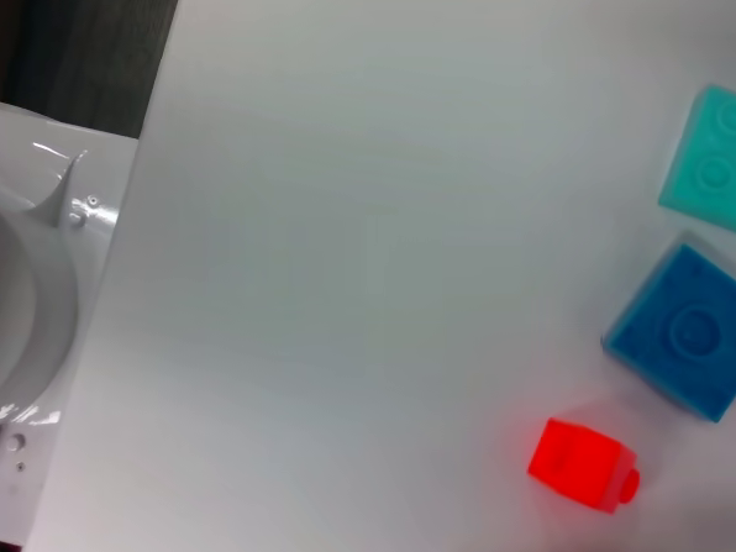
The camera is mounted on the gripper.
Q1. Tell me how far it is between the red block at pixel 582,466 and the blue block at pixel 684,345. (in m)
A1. Roughly 0.05 metres.

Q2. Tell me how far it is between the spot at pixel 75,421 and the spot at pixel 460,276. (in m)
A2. Roughly 0.11 metres.

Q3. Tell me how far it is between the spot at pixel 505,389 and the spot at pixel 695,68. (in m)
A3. Roughly 0.10 metres.

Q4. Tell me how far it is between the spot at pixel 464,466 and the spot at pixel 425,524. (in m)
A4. Roughly 0.02 metres.

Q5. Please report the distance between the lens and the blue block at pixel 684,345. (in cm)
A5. Roughly 18 centimetres.

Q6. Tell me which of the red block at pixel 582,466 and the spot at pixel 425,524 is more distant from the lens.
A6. The spot at pixel 425,524.

